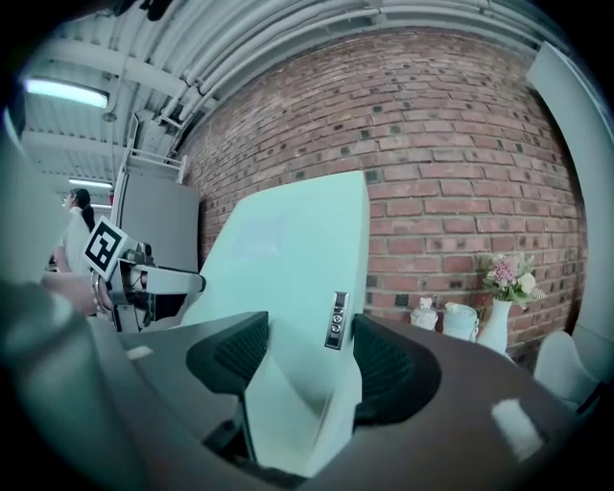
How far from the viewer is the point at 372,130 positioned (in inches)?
16.77

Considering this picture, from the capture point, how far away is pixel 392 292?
40.7cm

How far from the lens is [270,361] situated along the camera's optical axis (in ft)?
0.273

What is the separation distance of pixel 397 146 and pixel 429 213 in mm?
249

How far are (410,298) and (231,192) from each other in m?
0.992

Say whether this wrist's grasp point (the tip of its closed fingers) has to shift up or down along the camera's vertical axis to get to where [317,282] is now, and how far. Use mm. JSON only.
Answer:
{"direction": "up", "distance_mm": 24}

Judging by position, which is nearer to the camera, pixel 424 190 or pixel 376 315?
pixel 424 190

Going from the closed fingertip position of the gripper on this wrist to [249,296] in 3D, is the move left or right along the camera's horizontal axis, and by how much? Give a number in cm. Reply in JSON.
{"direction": "left", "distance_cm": 4.4}

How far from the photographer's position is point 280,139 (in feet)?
2.016

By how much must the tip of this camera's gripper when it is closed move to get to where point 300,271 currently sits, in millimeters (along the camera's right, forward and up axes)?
(1, 2, 31)

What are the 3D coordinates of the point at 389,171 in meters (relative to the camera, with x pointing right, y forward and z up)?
(0.265, 0.410, 0.234)

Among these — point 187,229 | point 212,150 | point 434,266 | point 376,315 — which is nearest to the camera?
point 434,266

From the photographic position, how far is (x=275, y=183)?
2.039 ft

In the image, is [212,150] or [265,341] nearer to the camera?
[265,341]

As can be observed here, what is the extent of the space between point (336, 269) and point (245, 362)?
8.0cm

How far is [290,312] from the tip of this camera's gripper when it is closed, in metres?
0.011

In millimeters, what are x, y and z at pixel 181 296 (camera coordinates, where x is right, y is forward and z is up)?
(-185, 164, -79)

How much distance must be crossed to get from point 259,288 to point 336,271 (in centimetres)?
6.5

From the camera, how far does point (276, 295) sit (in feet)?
0.350

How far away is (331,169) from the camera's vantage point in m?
0.502

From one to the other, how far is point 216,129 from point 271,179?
1024 millimetres

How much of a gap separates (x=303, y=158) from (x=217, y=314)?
61.1 centimetres

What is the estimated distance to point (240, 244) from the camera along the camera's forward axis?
0.145m

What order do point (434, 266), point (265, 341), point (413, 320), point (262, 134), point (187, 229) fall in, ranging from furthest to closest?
point (187, 229) → point (262, 134) → point (434, 266) → point (413, 320) → point (265, 341)

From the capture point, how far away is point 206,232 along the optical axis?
0.915m

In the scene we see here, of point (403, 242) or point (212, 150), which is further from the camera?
point (212, 150)

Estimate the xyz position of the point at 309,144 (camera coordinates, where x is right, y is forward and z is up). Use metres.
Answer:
(0.002, 0.544, 0.416)
